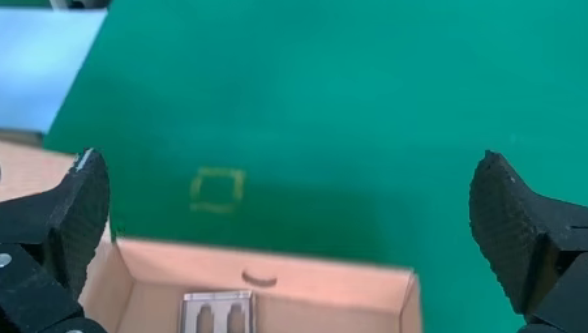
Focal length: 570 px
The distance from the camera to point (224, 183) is 0.419m.
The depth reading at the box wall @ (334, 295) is 0.351m.
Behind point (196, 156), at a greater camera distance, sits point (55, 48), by 0.211m.
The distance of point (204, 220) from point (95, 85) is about 0.175m.
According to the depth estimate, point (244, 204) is 0.408m from the camera.
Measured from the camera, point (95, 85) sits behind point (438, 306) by 0.121m.
